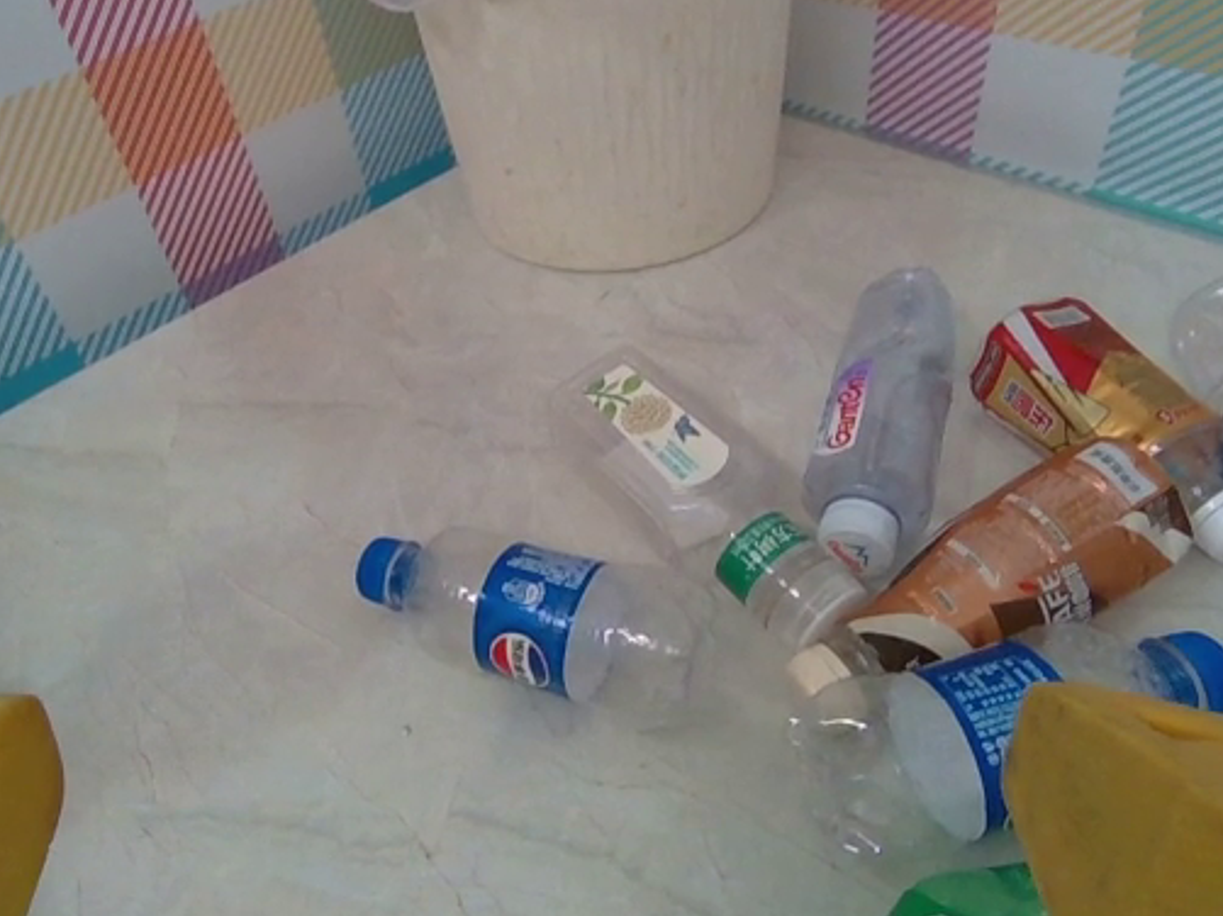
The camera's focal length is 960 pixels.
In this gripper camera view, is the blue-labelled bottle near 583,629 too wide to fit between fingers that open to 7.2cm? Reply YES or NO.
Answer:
NO
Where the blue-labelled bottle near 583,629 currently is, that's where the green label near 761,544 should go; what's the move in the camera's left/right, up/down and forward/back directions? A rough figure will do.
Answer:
left 8cm, down 3cm, back 3cm
